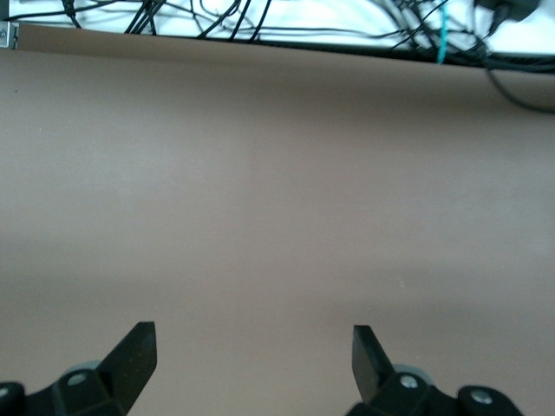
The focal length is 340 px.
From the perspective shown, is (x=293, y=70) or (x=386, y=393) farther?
(x=293, y=70)

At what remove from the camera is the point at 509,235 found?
538mm

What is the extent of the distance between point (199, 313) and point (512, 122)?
594mm

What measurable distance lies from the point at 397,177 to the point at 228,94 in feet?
1.00

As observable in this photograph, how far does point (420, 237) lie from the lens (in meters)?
0.54

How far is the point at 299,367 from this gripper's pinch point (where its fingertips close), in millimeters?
423

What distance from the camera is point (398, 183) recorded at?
541 mm

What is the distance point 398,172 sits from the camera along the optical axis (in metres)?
0.54

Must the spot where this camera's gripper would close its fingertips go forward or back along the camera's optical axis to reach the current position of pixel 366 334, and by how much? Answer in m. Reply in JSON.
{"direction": "back", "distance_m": 0.029}

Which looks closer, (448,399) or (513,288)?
(448,399)

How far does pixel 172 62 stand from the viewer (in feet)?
1.79

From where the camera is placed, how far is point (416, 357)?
0.54m

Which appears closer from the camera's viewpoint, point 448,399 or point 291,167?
point 448,399

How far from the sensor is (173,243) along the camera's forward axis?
54.1 cm

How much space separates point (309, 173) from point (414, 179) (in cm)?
17.1

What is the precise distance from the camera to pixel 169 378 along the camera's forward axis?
53.7 centimetres

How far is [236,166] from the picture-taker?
0.54m

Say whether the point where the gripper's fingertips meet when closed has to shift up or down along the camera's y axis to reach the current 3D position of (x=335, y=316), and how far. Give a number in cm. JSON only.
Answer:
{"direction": "down", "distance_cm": 11.3}

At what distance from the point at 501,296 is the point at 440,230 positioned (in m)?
0.14

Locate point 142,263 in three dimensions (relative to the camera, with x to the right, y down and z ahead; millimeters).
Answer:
(-222, 87, 541)

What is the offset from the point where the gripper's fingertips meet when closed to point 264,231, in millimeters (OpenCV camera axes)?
(-13, -24, 377)

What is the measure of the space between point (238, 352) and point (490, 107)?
0.57m

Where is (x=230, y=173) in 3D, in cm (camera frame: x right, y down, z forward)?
(-8.0, -5.8, 54.3)

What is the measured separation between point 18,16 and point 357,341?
724 millimetres

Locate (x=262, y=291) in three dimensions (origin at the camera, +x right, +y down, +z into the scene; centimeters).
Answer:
(-2.8, 13.2, 53.9)
